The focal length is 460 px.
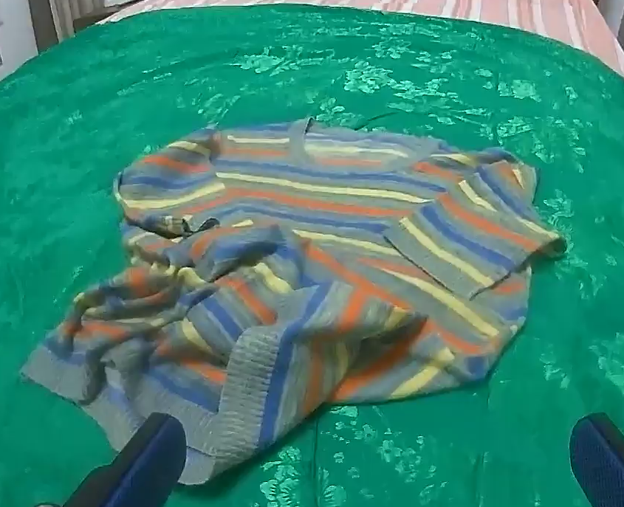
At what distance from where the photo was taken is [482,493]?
0.757 ft

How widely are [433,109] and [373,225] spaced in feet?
0.89

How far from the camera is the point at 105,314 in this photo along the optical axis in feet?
1.04

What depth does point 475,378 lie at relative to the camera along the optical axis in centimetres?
27.5

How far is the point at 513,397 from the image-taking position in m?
0.28

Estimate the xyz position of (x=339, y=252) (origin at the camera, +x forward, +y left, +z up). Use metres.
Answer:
(0.381, -0.023, 0.001)

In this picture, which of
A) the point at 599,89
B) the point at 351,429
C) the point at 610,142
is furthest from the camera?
the point at 599,89

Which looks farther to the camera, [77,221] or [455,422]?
[77,221]

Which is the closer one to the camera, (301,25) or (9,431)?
(9,431)

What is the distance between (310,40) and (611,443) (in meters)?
0.90

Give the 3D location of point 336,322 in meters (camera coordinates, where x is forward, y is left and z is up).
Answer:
(0.260, -0.014, -0.040)

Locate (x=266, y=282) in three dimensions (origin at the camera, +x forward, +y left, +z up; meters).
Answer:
(0.327, 0.033, -0.020)

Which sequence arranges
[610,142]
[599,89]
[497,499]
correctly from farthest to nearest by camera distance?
[599,89]
[610,142]
[497,499]

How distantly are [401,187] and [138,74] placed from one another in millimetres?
574

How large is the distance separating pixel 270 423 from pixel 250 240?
149 millimetres

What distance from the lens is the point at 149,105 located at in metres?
0.66

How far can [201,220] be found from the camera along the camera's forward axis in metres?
0.42

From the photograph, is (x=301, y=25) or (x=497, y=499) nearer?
(x=497, y=499)

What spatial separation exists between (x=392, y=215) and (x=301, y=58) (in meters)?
0.47

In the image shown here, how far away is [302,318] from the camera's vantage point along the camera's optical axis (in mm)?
265

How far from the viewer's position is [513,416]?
0.27 meters

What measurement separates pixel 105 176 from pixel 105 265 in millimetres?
170

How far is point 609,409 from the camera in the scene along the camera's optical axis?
257mm
